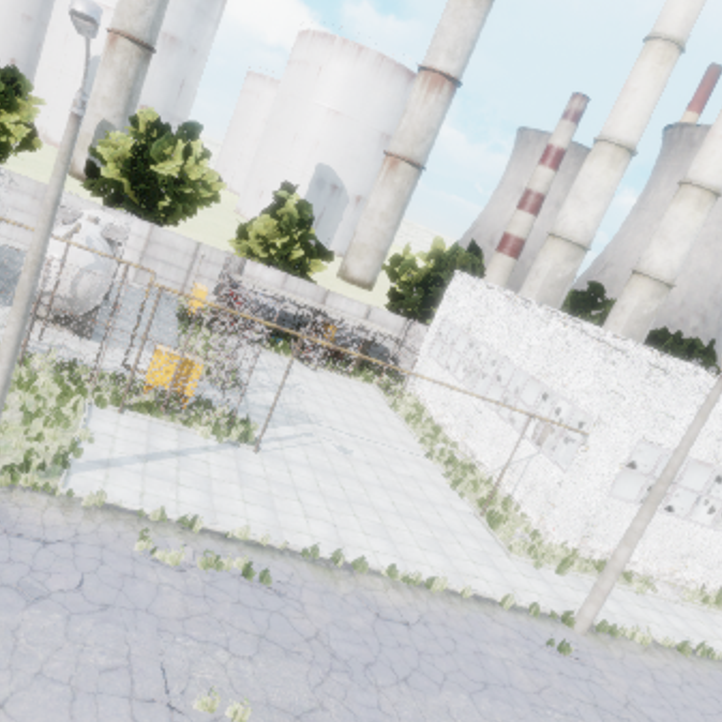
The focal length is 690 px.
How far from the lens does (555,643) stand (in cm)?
1966

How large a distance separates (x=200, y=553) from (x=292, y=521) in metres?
4.12

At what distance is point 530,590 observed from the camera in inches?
883

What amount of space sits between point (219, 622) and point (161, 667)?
2.06 m

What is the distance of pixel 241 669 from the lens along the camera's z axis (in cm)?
1311

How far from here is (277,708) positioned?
1255cm

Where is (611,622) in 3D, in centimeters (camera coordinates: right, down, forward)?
(805, 855, 2269)

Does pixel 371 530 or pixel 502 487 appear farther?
pixel 502 487

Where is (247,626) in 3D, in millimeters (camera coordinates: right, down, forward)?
(-2490, 5766, 14451)

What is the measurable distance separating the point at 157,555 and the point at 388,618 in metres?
5.99

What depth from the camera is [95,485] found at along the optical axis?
17247 millimetres

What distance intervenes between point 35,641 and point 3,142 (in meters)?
34.5

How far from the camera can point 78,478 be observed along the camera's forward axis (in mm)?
17203

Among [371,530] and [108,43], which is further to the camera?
[108,43]

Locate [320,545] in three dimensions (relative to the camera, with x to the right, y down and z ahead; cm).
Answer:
(-122, 529, 1932)

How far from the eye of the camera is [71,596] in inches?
511

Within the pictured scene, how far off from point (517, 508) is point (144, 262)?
2585 centimetres

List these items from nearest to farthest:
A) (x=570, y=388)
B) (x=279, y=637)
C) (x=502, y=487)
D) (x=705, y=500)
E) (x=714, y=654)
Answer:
(x=279, y=637)
(x=714, y=654)
(x=570, y=388)
(x=502, y=487)
(x=705, y=500)

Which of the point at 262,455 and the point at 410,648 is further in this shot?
the point at 262,455

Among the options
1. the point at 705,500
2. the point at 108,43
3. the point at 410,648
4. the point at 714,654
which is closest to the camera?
the point at 410,648

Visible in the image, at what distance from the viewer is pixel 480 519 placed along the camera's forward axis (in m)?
26.5

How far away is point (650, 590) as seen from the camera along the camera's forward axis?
27054 mm

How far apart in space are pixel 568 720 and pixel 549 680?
4.63 ft
